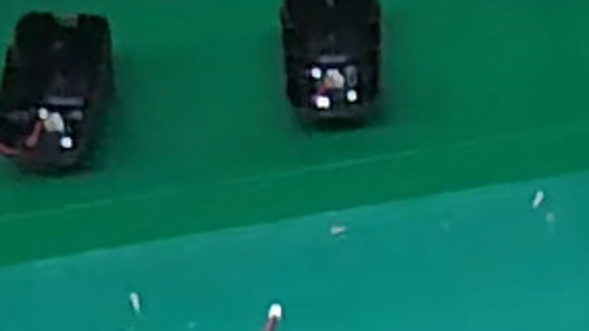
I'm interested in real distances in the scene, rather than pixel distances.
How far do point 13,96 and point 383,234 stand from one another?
176 millimetres

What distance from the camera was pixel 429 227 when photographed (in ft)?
1.592

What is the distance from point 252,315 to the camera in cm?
46.0

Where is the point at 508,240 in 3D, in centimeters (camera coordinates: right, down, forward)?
(8.8, 3.1, 47.9)

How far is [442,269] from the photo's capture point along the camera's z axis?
47.5 centimetres

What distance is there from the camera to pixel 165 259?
1.603ft

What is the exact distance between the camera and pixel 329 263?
0.475m

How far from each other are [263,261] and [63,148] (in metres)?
0.108

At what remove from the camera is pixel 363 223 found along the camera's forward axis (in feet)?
1.601

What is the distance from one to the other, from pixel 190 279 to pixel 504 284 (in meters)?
0.126

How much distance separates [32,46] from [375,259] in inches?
7.14

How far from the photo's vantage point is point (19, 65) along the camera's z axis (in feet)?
1.737

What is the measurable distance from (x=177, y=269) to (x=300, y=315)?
5.7 centimetres

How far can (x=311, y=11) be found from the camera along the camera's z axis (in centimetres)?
53.0

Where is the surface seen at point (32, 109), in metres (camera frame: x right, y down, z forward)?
(-0.116, -0.025, 0.533)

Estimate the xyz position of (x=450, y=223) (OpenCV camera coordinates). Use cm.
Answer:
(6.4, 2.4, 48.6)

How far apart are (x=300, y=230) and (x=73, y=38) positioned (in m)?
0.135

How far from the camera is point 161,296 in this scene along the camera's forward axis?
0.474 meters
